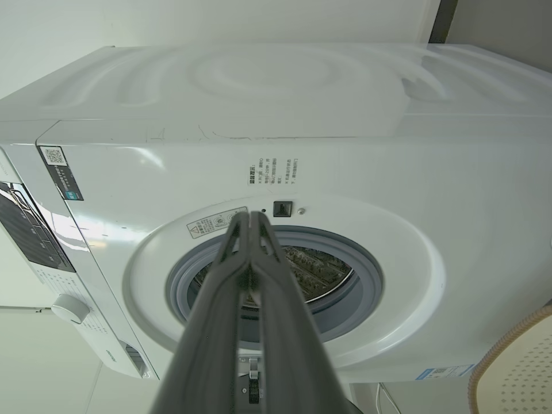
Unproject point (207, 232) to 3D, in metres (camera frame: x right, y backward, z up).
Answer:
(-0.088, -0.359, -0.032)

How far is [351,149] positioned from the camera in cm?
27.8

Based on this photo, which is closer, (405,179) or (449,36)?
(405,179)

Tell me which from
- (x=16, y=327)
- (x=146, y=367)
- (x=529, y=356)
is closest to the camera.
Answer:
(x=529, y=356)

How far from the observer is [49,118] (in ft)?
0.933

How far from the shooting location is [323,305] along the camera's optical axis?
609 mm

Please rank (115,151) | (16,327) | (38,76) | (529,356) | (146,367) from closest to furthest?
(115,151), (529,356), (146,367), (38,76), (16,327)

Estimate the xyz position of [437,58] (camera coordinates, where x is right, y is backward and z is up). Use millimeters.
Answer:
(323, -586, 298)

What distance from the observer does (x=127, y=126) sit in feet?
0.897

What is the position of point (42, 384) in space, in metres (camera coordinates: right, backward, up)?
(-0.964, -1.046, -0.739)

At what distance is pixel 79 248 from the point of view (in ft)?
1.118

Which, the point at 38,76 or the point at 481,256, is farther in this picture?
the point at 38,76

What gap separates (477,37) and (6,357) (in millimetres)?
2037

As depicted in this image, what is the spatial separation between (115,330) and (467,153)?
1.910 ft

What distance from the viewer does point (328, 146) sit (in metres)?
0.273

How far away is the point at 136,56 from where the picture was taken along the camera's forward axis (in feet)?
1.758

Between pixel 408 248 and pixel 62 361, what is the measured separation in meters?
1.451

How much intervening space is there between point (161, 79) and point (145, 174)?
21.5 cm

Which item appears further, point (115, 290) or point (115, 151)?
point (115, 290)

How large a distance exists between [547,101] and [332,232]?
0.327 meters

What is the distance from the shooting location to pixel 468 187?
0.319 m

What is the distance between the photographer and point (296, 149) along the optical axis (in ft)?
0.892

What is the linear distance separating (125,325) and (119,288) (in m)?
0.117
